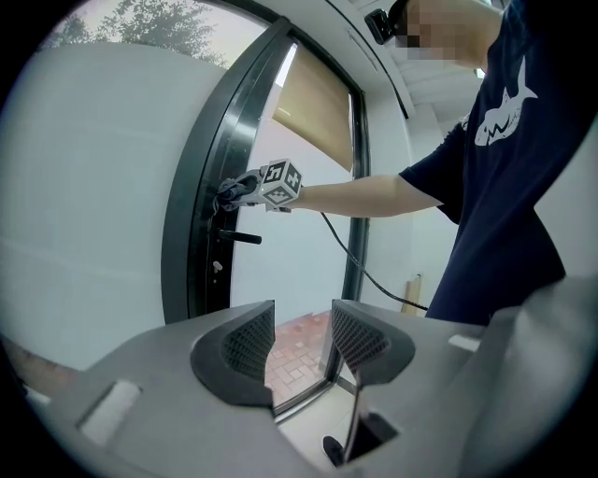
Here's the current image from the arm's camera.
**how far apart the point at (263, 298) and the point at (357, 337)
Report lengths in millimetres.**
477 mm

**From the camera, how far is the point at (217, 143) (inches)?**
12.2 in

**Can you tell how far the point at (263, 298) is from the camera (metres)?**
0.491 m

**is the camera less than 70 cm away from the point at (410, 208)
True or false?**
True

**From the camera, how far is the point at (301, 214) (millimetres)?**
592 mm

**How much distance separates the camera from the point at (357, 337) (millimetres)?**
78 mm

